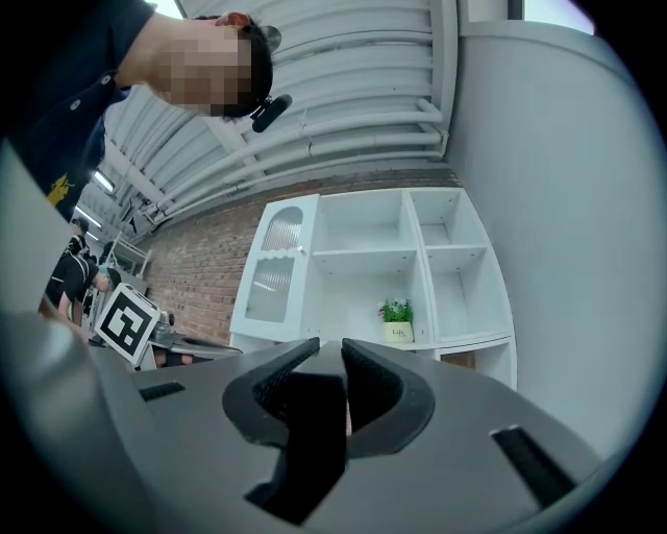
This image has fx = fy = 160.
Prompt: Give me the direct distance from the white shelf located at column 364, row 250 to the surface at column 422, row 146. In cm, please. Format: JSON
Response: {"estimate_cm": 114.3}

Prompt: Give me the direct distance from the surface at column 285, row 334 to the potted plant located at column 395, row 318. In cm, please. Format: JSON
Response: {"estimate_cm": 40.4}

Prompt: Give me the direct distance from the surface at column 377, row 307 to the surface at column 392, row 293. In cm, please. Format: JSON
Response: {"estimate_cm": 9.3}

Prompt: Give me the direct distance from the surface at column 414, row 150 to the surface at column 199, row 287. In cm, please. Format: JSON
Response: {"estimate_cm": 210.2}

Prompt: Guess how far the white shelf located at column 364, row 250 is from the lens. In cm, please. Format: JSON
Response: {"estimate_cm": 55.7}

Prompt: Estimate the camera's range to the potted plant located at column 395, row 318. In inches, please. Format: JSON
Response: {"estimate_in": 22.2}

